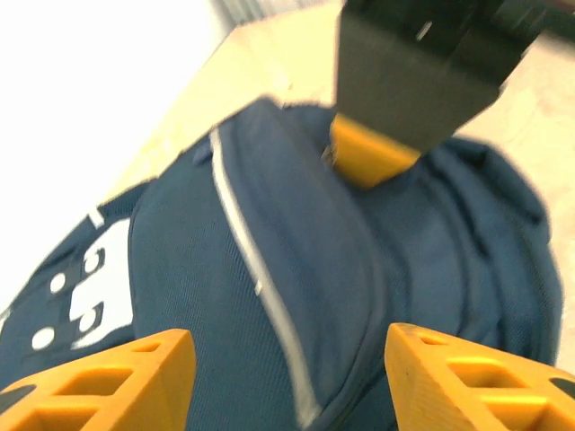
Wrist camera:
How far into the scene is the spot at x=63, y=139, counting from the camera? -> 22.0 inches
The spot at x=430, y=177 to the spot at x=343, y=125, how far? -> 3.8 inches
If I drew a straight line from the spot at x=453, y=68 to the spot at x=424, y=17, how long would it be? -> 0.8 inches
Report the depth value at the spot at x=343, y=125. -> 5.3 inches
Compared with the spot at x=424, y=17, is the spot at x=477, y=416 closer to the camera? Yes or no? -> yes
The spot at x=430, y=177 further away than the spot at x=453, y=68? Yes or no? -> yes
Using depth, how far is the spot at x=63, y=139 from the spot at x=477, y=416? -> 25.7 inches
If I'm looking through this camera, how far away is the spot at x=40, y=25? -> 20.3 inches
